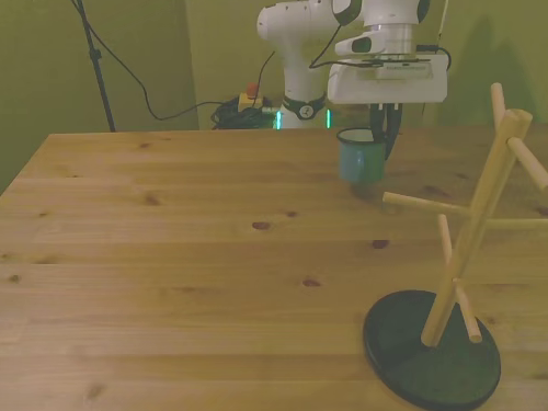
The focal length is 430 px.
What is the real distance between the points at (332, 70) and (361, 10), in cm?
11.1
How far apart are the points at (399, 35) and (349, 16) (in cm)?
10.7
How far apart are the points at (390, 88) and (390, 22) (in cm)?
10.6
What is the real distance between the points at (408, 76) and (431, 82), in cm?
4.0
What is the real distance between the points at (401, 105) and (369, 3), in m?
0.175
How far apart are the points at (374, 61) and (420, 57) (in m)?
0.081
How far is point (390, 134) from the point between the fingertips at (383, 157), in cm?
4.4
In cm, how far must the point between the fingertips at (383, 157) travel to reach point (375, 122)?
6.6
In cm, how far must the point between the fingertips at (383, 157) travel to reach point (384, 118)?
7.0
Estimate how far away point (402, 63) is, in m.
0.696
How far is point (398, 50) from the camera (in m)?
0.677
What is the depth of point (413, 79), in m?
0.713
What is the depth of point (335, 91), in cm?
70.8
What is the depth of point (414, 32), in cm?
68.0
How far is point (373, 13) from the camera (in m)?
0.688
